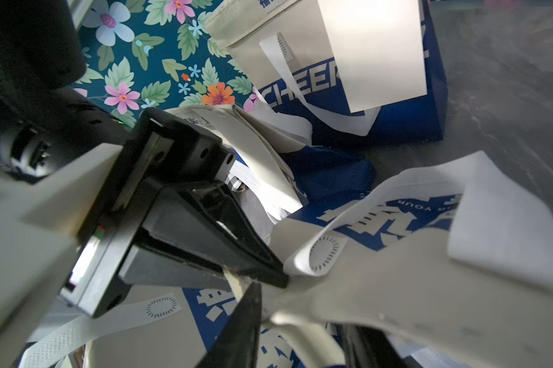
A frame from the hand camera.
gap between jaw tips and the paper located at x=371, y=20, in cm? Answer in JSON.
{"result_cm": 18.8}

